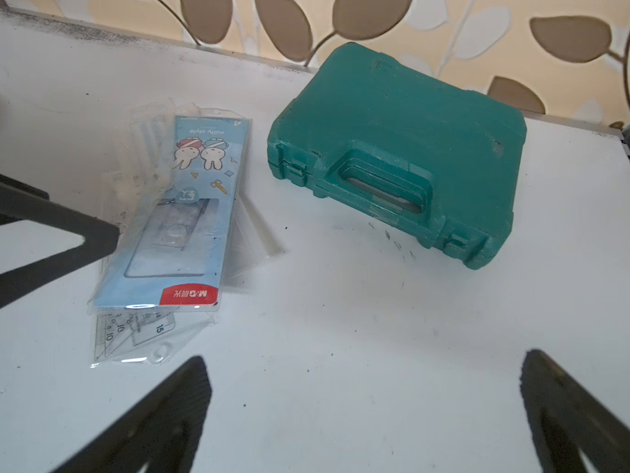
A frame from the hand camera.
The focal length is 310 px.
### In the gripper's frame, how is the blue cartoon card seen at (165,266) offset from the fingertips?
Left: 171 mm, down: 83 mm, forward: 153 mm

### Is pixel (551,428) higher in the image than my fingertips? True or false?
False

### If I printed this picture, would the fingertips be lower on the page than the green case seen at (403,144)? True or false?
True

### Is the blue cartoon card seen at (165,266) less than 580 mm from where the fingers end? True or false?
True

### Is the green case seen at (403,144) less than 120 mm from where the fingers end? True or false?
False

